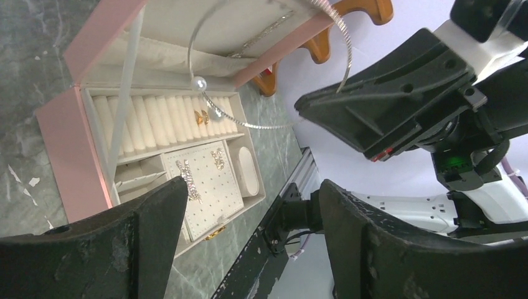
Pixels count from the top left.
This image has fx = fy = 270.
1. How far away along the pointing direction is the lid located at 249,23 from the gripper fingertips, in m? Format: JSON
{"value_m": 0.201}
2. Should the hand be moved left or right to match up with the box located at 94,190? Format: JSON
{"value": "left"}
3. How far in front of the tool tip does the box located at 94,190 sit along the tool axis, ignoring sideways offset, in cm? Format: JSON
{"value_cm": 3.3}
